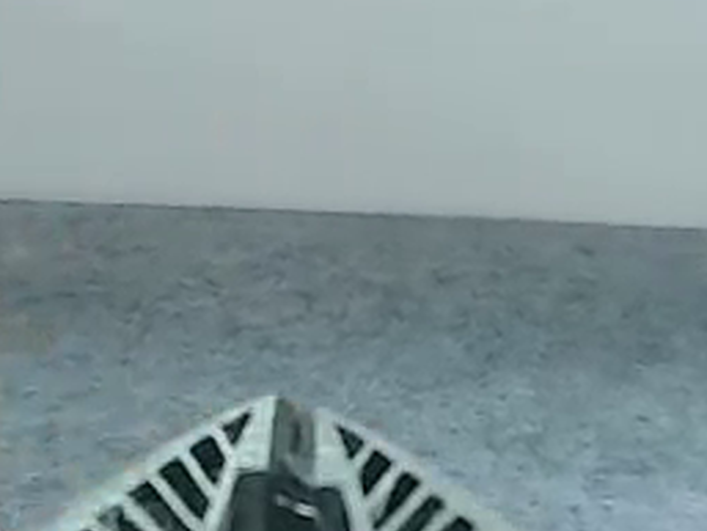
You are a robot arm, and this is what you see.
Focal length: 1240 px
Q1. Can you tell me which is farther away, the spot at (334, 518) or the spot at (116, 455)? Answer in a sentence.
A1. That's the spot at (116, 455).

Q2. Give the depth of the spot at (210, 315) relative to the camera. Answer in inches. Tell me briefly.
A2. Maybe 16.6 in.

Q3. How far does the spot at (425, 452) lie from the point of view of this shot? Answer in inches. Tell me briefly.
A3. Depth: 14.3 in.

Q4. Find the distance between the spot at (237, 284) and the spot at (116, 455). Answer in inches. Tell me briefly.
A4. Around 4.0 in, point to point.

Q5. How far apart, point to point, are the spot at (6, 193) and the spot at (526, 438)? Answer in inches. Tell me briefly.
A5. Close to 9.1 in.

